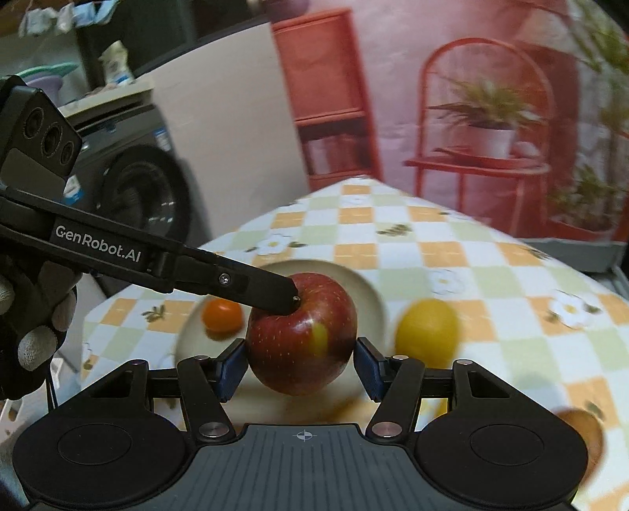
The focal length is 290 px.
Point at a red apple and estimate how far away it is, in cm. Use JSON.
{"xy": [300, 352], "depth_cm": 11.9}
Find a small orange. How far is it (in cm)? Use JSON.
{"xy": [221, 316], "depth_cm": 27.6}
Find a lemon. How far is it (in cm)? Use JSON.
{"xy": [429, 329], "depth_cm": 19.0}
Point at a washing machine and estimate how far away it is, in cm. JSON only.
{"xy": [129, 178], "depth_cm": 97.4}
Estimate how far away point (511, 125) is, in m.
0.55
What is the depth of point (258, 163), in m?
1.12
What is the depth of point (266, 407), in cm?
21.2
